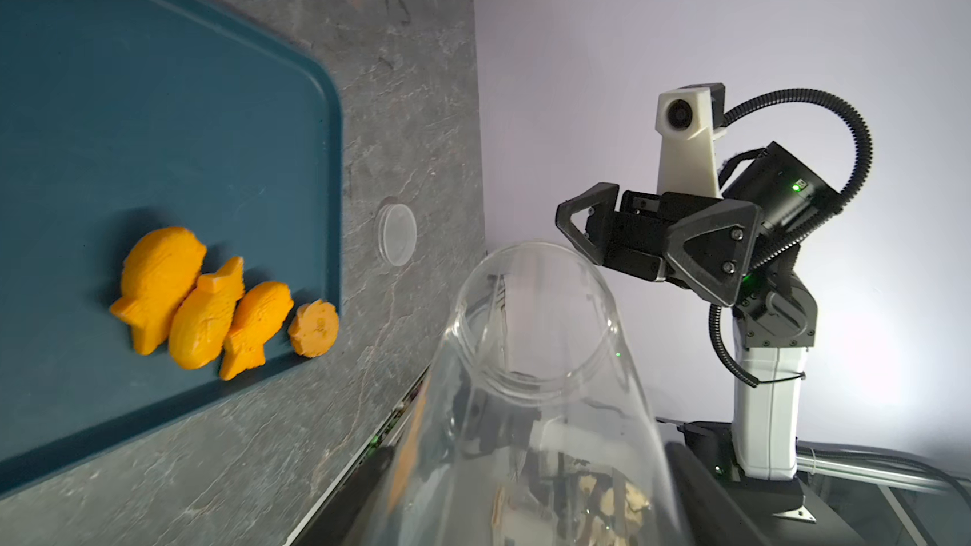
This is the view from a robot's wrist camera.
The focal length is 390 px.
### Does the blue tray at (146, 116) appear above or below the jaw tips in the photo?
Above

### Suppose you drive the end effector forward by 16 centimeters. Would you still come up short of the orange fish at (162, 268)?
No

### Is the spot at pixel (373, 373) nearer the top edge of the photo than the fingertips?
Yes

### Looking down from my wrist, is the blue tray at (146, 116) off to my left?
Yes

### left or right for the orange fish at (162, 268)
left

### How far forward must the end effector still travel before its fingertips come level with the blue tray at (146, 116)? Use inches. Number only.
6

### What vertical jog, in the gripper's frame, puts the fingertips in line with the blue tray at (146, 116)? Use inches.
2 up

